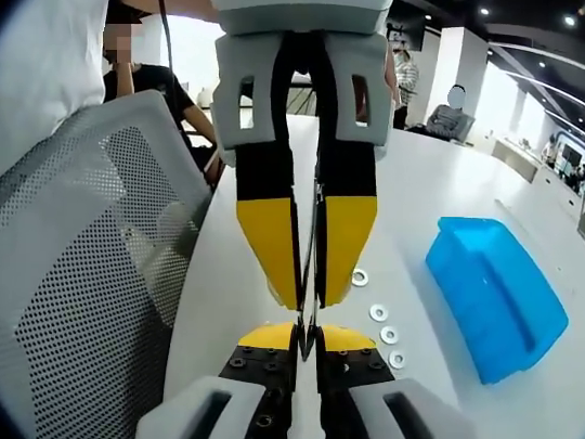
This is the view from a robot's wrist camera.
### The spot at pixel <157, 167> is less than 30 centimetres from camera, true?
Yes

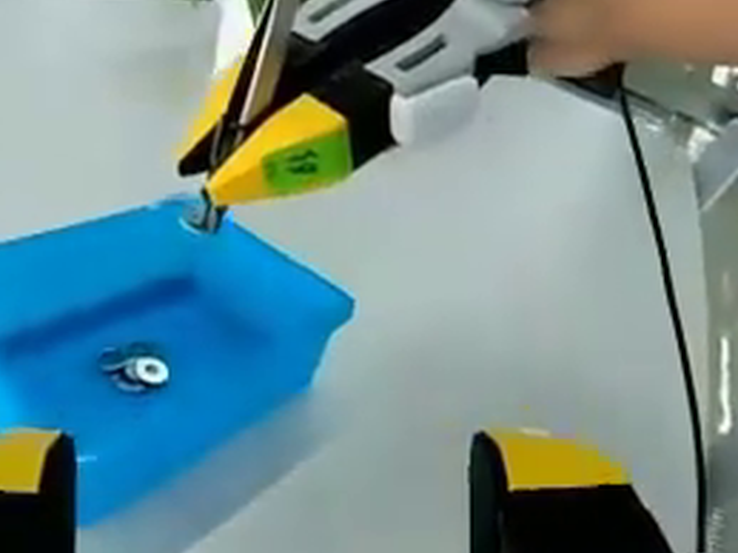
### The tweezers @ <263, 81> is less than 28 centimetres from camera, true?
Yes

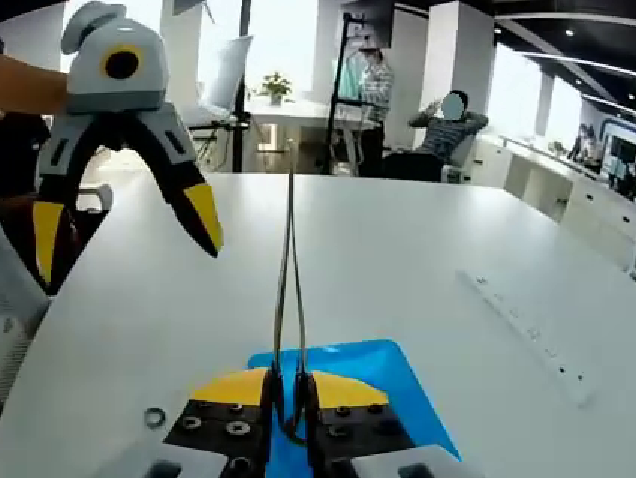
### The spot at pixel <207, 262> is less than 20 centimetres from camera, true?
No

